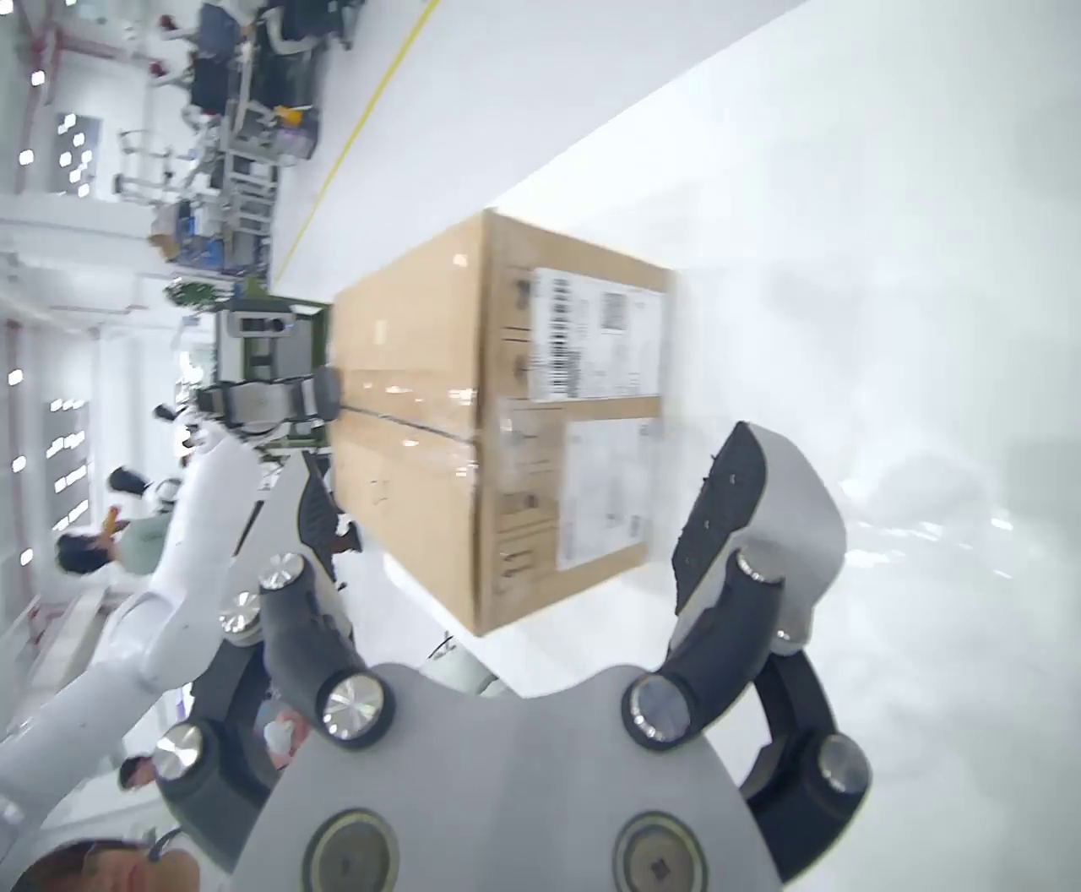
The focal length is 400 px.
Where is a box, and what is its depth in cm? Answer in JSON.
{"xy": [574, 379], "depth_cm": 25.2}
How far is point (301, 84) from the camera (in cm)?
363.9
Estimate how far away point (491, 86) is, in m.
1.542
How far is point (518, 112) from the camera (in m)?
1.409
